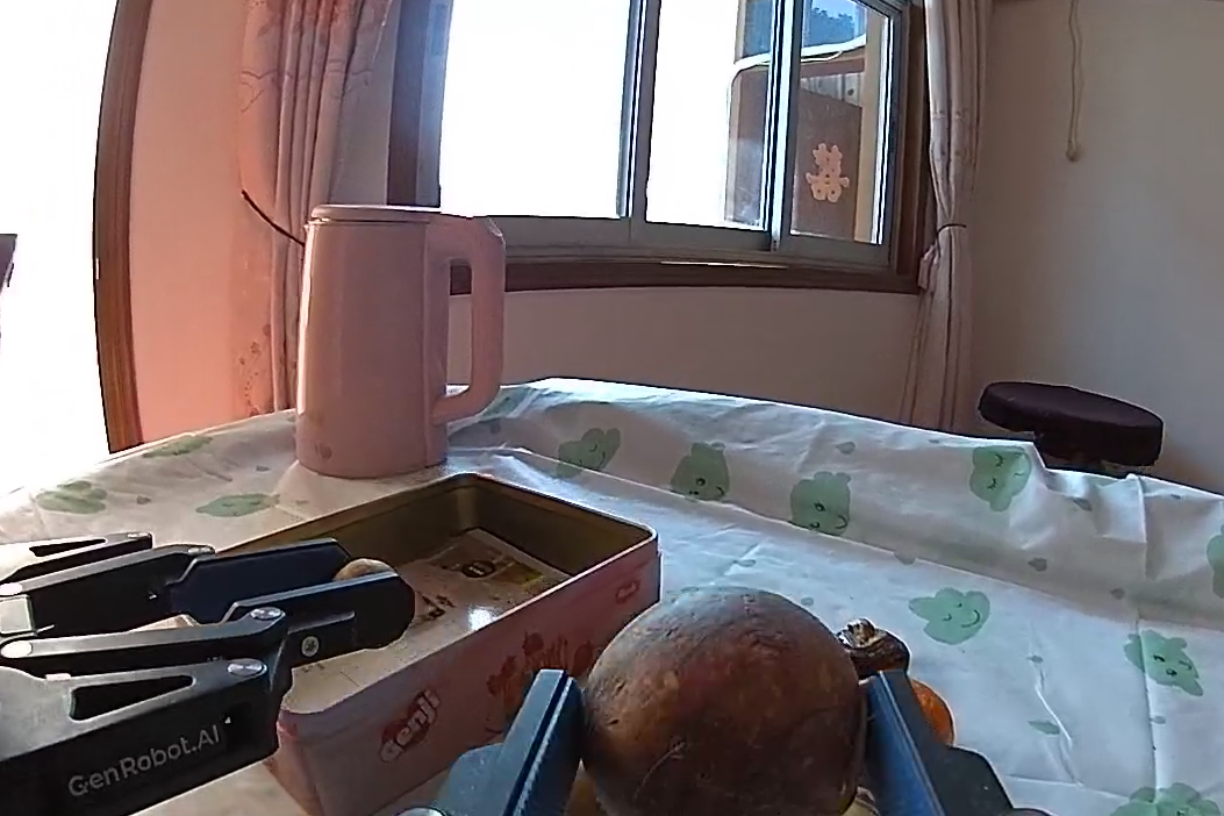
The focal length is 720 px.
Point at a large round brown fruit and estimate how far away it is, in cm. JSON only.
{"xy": [723, 725], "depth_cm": 10.0}
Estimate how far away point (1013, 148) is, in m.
2.26
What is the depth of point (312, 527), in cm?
32.7
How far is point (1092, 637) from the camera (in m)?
0.35
